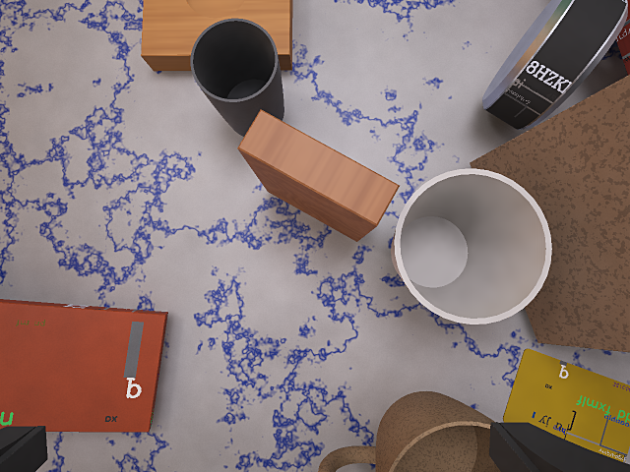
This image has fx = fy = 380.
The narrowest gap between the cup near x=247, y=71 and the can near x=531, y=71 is 133 mm.
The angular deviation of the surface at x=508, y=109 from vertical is 1°.
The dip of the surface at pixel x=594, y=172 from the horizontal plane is 72°.
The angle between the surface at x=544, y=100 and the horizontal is 63°.
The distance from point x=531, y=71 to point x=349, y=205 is 136 mm.
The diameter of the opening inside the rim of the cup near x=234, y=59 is 47 mm.
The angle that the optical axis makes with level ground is 85°.
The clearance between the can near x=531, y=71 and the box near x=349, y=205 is 98 mm.
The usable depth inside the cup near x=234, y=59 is 63 mm.
